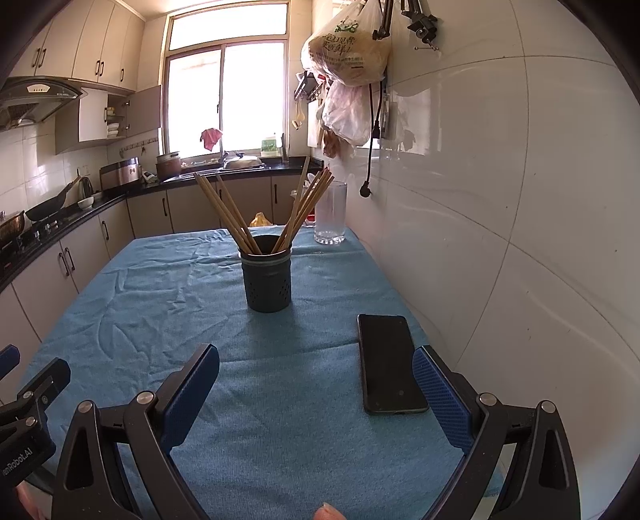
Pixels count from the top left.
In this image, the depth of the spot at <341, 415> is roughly 0.23 m.
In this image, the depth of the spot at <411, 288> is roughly 0.60 m.
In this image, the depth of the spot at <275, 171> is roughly 1.47 m.
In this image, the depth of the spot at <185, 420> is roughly 0.07 m.
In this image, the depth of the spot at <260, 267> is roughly 0.34 m.
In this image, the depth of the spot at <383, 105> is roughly 0.58 m.
